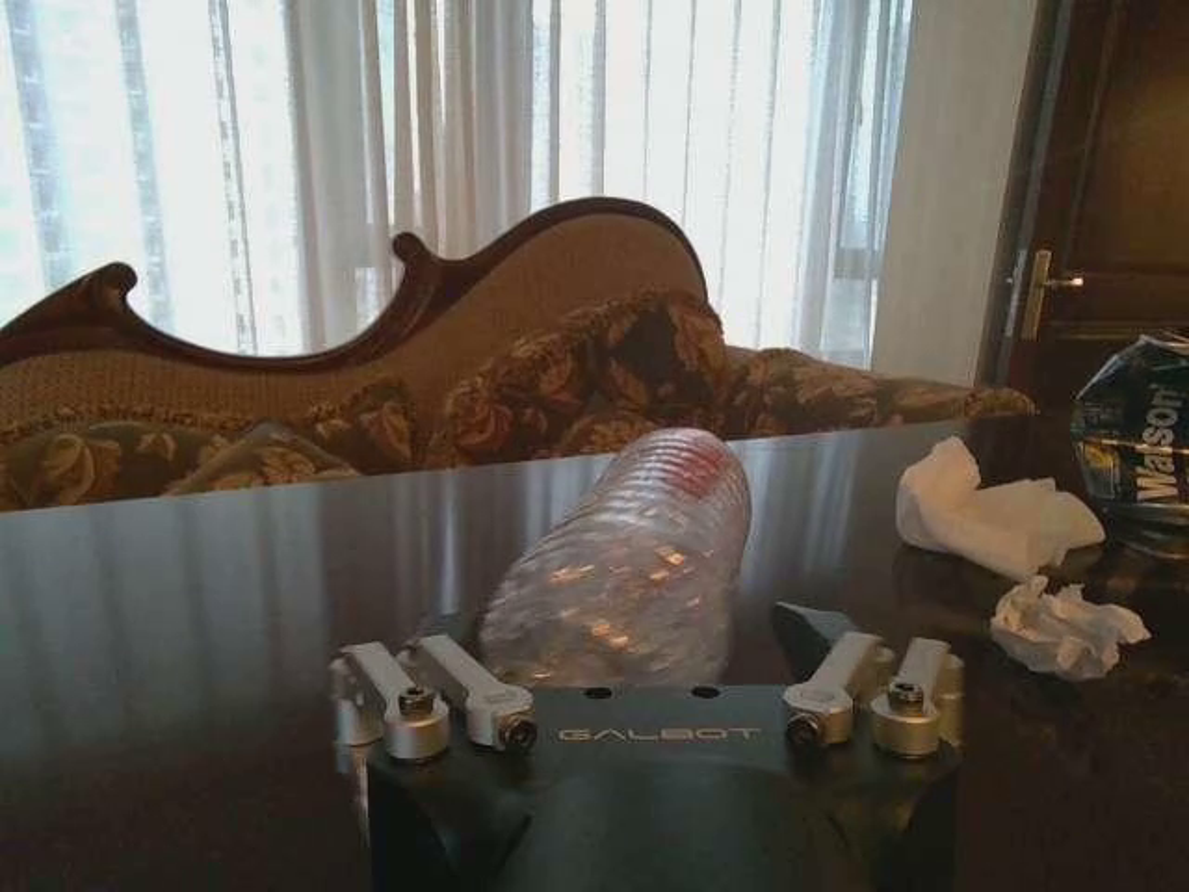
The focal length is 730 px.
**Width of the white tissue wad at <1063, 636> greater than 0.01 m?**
yes

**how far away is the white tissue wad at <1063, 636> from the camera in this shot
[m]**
0.242

